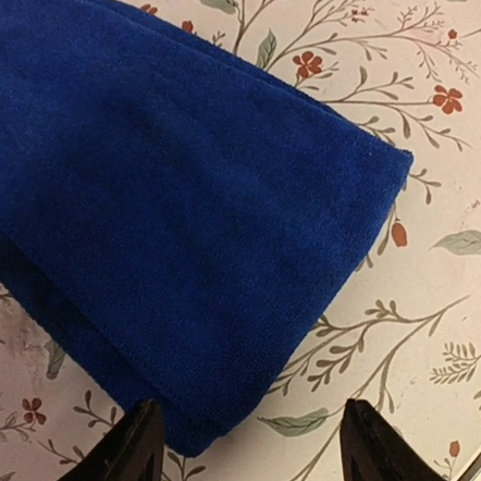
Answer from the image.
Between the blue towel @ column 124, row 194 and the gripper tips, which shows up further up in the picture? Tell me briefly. The blue towel @ column 124, row 194 is further up in the picture.
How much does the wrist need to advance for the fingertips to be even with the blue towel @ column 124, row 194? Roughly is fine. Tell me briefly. Roughly 76 millimetres ahead of the tips.
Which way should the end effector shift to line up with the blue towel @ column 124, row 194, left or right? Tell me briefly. Left, no doubt.
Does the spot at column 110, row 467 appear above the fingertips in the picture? No.
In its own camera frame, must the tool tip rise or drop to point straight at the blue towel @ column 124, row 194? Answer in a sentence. Camera frame says up.
